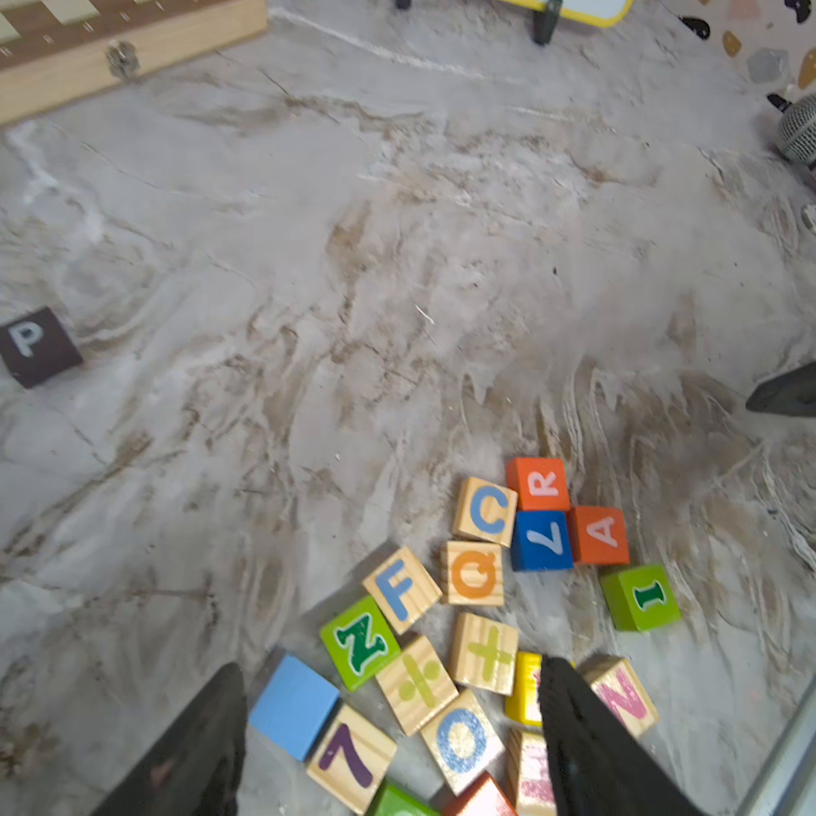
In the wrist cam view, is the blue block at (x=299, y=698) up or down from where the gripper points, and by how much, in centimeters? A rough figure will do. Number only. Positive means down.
+11
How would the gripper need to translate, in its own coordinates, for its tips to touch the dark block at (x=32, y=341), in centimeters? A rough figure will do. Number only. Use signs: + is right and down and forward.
(-19, -2, +16)
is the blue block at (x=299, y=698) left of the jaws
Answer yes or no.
Yes
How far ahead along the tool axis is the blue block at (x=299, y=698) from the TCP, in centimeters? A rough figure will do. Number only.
7
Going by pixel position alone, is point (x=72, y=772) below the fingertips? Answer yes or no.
Yes
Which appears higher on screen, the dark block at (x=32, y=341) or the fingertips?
The dark block at (x=32, y=341)
